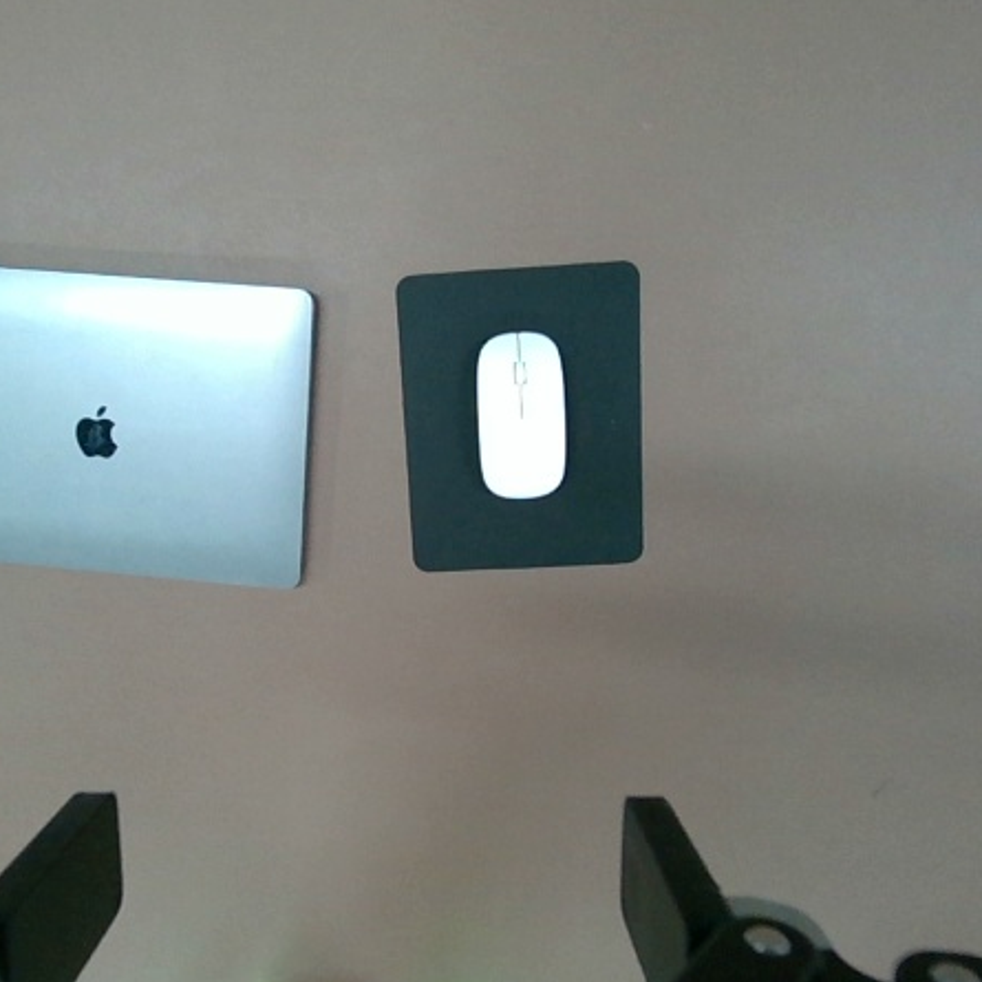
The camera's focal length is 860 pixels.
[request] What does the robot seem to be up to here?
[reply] Possibly tidying or arranging desk items
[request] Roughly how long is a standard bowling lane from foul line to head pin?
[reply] About 18 metres (60 feet)
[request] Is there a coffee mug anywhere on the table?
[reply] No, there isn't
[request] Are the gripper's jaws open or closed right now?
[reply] Open
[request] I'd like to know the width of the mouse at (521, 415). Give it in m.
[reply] 0.058 m.
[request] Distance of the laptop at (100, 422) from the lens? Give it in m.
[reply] 0.610 m.
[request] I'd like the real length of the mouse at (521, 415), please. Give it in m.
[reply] 0.111 m.
